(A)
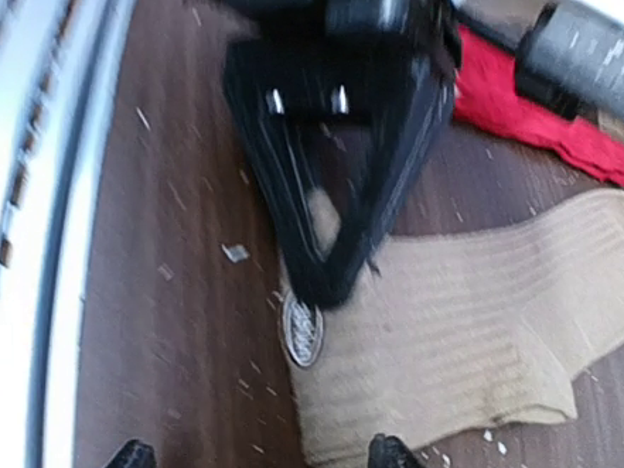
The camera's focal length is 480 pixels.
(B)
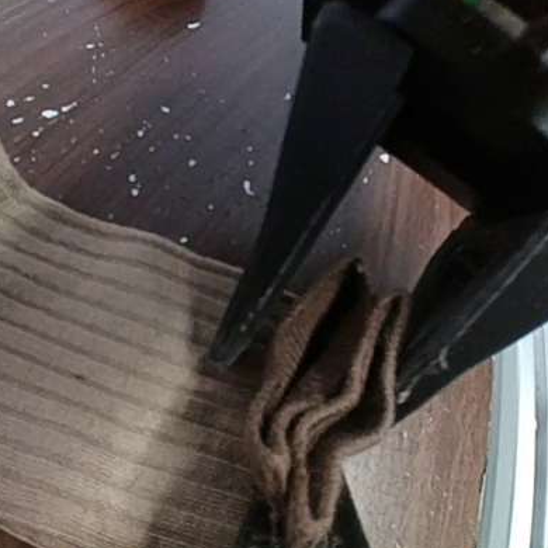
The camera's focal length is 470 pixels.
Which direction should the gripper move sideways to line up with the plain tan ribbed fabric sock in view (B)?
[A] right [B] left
B
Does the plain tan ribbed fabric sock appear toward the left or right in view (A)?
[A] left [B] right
B
